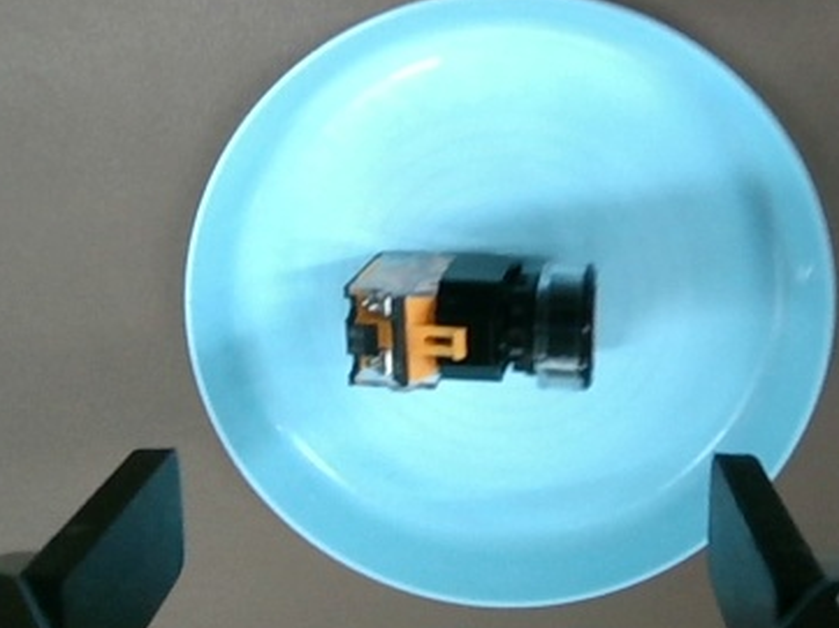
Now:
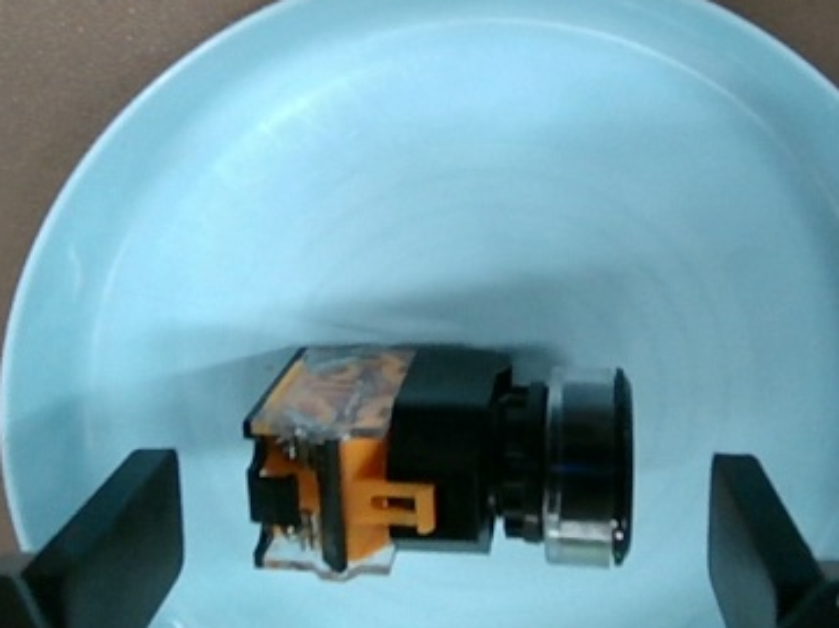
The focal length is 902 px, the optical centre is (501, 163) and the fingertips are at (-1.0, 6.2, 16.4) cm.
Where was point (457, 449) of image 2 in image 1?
[480, 308]
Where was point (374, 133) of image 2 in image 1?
[430, 108]
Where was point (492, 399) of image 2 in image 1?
[504, 279]
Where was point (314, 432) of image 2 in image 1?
[388, 294]
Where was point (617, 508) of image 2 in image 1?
[582, 349]
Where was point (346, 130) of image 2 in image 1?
[411, 106]
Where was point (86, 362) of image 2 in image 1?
[240, 263]
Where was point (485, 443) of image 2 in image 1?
[499, 305]
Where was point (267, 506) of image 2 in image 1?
[358, 344]
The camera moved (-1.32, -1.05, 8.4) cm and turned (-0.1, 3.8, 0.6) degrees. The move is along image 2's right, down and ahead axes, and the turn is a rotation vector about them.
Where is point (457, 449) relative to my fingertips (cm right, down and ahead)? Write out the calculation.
In image 1: (480, 308)
Lens distortion: small
Corrected for the turn = (480, 308) rotated by (0.1, -3.8, -0.6) degrees = (421, 307)
Shift in y = 307 − 449 = -142 px
Pixels from centre = 307 − 163 = 144 px
Depth = (focal length × move down − pixels from centre × move ahead) ÷ shift = (902 × (-1.05) − 144 × 8.4) ÷ (-142) = (-947.1 − 1209.6) ÷ (-142) = -2156.7 ÷ (-142) = 15.2 cm
Right of the camera = (x − centre x) × depth ÷ focal length = (457 − 501) × 15.2 ÷ 902 = -0.7 cm
Down from the camera = (y − centre y) × depth ÷ focal length = (449 − 163) × 15.2 ÷ 902 = 4.8 cm
Offset = (right, down, depth) − fingertips = (-0.7, 4.8, 15.2) − (-1.0, 6.2, 16.4) = (0.3, -1.4, -1.2) cm
Between the fingers? maybe
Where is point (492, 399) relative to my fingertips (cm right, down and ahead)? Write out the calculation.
In image 1: (504, 279)
Lens distortion: small
Corrected for the turn = (504, 279) rotated by (0.1, -3.8, -0.6) degrees = (445, 278)
Shift in y = 278 − 399 = -121 px
Pixels from centre = 278 − 163 = 115 px
Depth = (focal length × move down − pixels from centre × move ahead) ÷ shift = (902 × (-1.05) − 115 × 8.4) ÷ (-121) = (-947.1 − 966) ÷ (-121) = -1913.1 ÷ (-121) = 15.8 cm
Right of the camera = (x − centre x) × depth ÷ focal length = (492 − 501) × 15.8 ÷ 902 = -0.2 cm
Down from the camera = (y − centre y) × depth ÷ focal length = (399 − 163) × 15.8 ÷ 902 = 4.1 cm
Offset = (right, down, depth) − fingertips = (-0.2, 4.1, 15.8) − (-1.0, 6.2, 16.4) = (0.8, -2.1, -0.6) cm
Between the fingers? no
